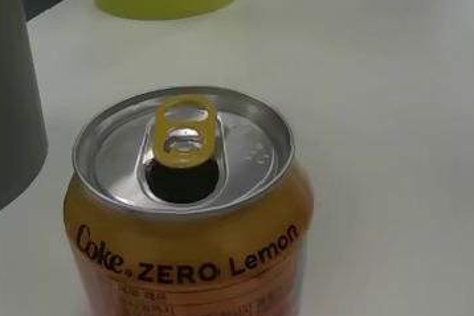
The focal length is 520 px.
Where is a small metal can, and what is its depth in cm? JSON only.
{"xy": [189, 243], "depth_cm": 11.5}
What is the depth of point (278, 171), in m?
0.123
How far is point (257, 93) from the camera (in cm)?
39.6
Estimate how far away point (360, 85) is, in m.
0.395
